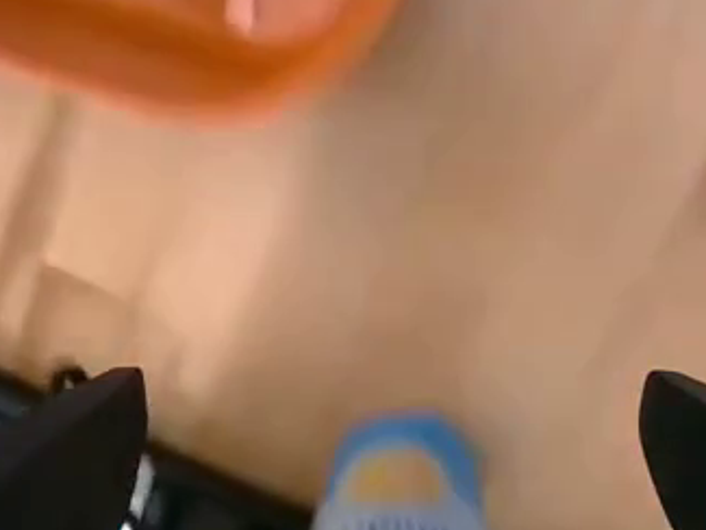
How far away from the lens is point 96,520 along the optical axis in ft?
0.286

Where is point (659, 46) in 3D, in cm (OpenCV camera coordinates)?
(11.1, -7.9, 26.5)

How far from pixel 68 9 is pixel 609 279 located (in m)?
0.239

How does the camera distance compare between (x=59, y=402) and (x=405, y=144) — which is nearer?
(x=59, y=402)

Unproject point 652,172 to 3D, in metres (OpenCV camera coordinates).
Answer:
(0.113, -0.035, 0.275)

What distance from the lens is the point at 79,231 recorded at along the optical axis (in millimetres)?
301

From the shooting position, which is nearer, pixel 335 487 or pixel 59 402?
pixel 59 402

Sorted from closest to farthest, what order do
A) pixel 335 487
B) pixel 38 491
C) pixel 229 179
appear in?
pixel 38 491, pixel 335 487, pixel 229 179

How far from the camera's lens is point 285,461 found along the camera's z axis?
318mm

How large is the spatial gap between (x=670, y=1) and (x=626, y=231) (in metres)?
0.084

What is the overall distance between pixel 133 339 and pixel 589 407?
20.0cm

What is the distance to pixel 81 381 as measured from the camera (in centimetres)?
31.5

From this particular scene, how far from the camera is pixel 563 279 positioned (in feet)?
0.942

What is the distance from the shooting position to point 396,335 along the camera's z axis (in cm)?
29.9

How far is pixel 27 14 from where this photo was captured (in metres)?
0.267

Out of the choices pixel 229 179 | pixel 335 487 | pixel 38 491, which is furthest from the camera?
pixel 229 179

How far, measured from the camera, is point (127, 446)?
9.8 centimetres

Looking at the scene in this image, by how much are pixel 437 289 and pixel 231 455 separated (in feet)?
0.402

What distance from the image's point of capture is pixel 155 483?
11.91 inches

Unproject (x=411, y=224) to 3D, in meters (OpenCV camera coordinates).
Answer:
(0.023, -0.016, 0.287)

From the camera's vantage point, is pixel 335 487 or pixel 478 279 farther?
pixel 478 279

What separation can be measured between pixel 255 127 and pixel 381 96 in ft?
0.170

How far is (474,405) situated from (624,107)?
0.133 meters
